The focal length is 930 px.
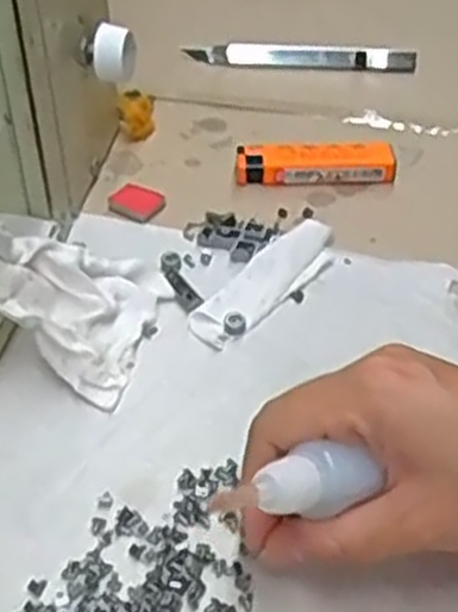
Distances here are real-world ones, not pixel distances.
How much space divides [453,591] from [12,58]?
256mm

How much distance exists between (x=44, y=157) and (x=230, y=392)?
5.10 inches

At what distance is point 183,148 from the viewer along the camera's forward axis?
49.9 centimetres

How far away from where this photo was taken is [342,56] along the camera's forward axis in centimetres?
56.6

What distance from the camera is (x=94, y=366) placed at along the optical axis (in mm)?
364

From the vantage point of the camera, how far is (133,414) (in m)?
0.361

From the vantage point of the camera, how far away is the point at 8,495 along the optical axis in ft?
1.092

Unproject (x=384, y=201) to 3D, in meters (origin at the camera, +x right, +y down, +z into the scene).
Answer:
(0.078, -0.052, 0.464)

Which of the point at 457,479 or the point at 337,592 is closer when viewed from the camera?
the point at 457,479

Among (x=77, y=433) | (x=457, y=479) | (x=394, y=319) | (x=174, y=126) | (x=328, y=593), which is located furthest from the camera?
(x=174, y=126)

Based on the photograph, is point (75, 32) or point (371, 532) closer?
point (371, 532)

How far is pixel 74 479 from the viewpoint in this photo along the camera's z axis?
33.7 cm

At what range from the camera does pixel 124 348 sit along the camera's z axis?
38.1 cm

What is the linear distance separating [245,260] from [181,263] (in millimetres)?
29

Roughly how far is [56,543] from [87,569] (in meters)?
0.016

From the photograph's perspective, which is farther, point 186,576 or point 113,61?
point 113,61

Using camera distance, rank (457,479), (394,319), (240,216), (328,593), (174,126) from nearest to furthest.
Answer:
(457,479), (328,593), (394,319), (240,216), (174,126)

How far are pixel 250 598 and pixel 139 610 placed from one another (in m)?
0.035

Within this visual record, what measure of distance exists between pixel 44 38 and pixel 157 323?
124 millimetres

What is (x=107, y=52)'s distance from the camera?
427mm

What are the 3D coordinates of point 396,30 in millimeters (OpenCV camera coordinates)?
(111, -181, 612)

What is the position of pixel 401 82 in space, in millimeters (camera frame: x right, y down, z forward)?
(103, -134, 556)

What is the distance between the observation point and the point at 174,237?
0.440 metres
